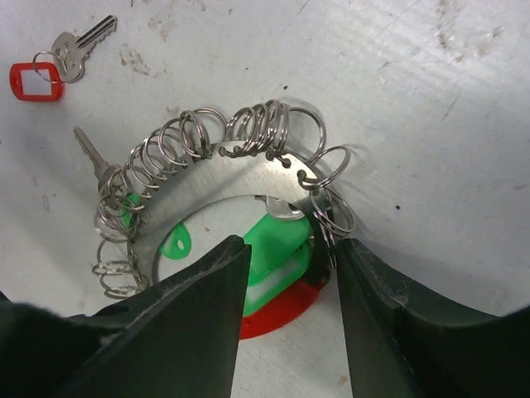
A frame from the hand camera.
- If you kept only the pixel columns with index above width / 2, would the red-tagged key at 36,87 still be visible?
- No
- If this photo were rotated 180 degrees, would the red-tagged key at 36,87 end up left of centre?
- No
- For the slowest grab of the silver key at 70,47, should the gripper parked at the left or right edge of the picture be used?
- Right
